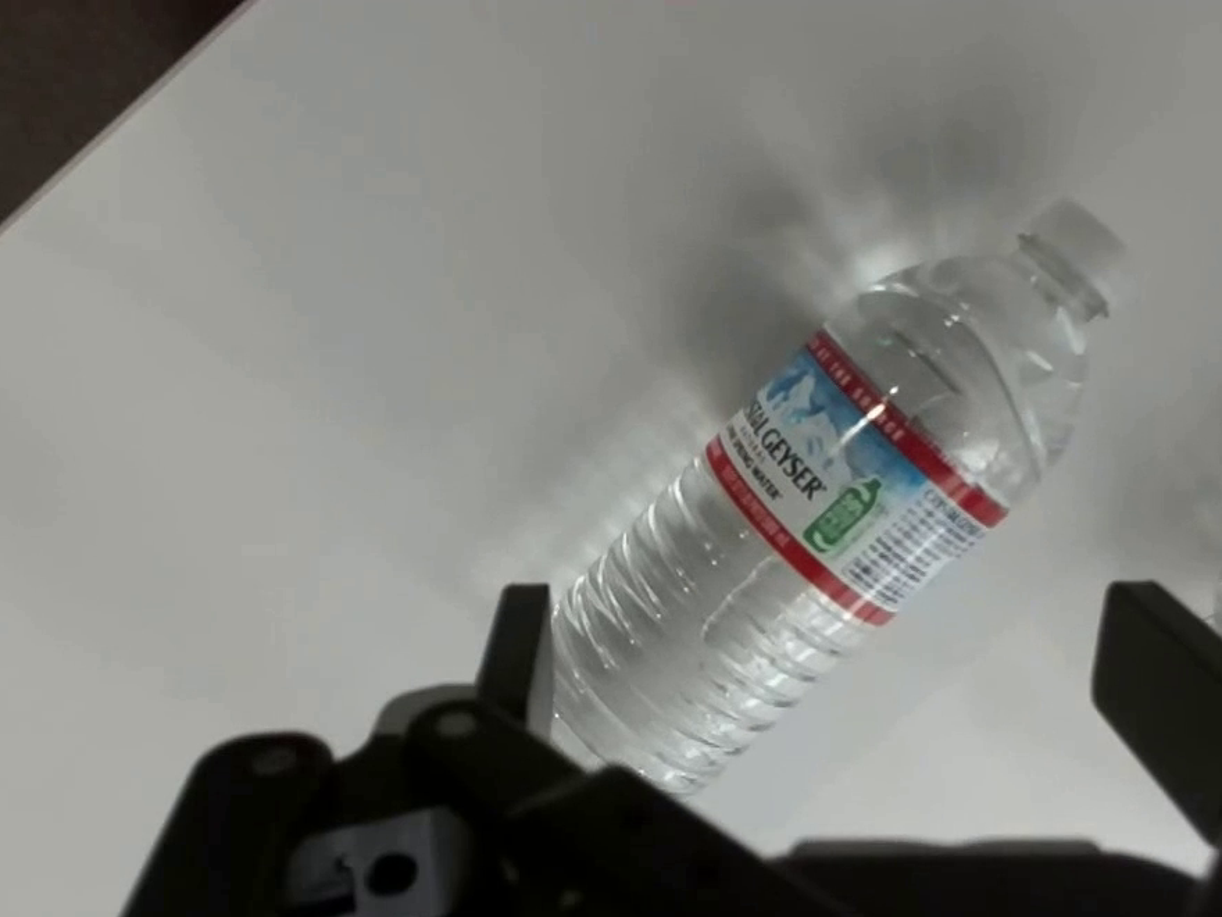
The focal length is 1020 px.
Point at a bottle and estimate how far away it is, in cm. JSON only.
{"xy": [899, 435], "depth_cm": 22.7}
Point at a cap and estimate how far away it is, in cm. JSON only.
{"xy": [1071, 234], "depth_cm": 25.8}
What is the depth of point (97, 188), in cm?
27.7
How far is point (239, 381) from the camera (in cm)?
29.5
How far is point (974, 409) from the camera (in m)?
0.228
